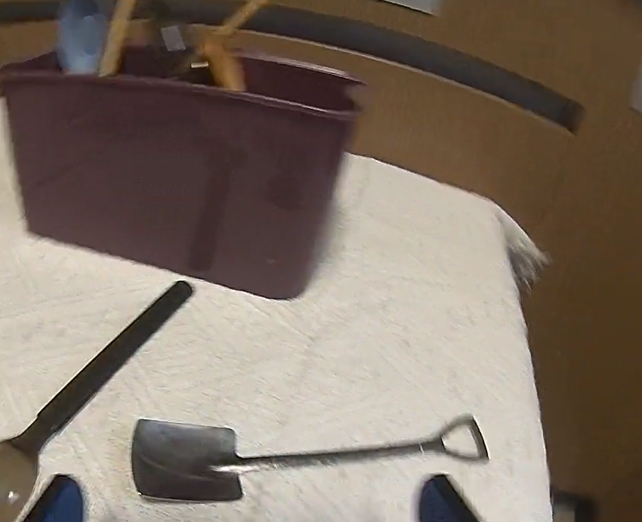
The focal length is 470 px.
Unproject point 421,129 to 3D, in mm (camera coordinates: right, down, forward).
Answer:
(93, -121, 407)

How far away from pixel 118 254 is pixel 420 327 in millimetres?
172

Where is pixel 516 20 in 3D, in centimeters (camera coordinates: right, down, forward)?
(17.0, -21.0, 33.4)

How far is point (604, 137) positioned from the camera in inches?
14.50

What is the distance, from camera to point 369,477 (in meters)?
0.171

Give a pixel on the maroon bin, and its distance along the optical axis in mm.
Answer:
(177, 170), 206 mm

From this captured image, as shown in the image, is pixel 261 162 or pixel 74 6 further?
pixel 74 6

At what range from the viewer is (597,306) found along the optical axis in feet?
1.519

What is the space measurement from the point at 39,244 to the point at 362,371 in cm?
19.7

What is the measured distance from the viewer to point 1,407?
15.2 cm

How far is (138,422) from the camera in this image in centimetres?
16.5

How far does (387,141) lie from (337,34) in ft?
0.355

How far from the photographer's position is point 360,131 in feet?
1.374

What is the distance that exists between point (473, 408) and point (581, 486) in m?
0.647

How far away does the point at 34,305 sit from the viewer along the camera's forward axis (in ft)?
0.661

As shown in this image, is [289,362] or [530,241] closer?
[289,362]

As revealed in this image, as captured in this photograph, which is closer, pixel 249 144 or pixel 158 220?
pixel 249 144

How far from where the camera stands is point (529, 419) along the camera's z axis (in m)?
0.216
